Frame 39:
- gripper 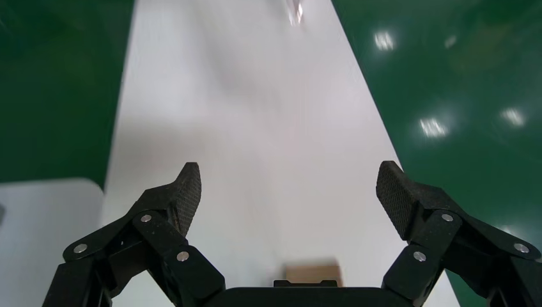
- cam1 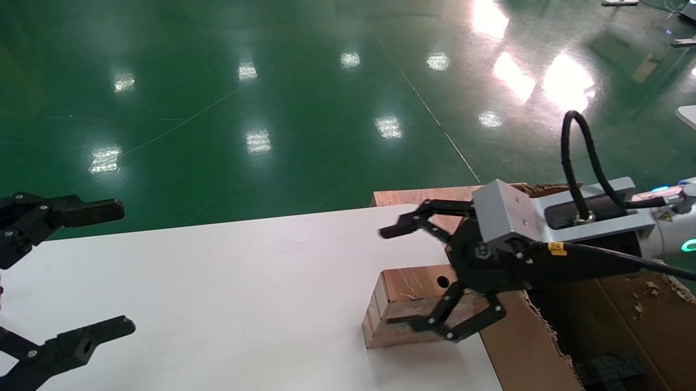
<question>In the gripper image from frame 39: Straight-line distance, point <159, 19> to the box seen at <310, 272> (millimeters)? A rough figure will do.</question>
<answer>Roughly 727 millimetres in a straight line.</answer>
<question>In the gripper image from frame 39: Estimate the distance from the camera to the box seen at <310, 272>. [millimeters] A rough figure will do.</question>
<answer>Close to 467 millimetres.</answer>
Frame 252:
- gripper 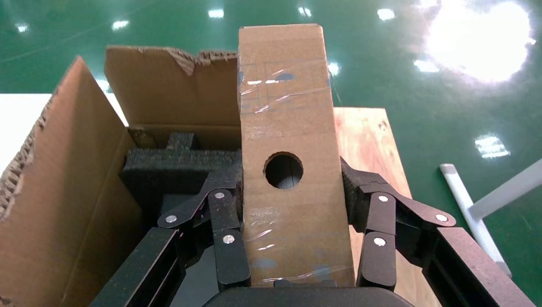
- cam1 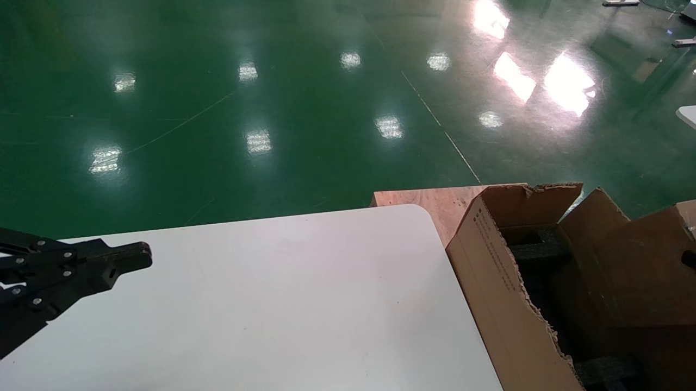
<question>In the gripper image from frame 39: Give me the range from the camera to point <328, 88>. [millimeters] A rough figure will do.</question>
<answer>The camera is 663 millimetres from point <328, 88>.</answer>
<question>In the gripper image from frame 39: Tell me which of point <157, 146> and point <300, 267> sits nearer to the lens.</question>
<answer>That would be point <300, 267>.</answer>
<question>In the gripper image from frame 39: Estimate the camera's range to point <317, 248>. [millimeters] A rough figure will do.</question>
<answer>Close to 488 millimetres.</answer>
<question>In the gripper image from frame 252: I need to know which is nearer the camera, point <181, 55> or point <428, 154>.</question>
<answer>Point <181, 55> is closest.</answer>
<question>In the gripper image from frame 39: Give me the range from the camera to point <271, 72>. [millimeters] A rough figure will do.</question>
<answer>Looks like 678 millimetres.</answer>
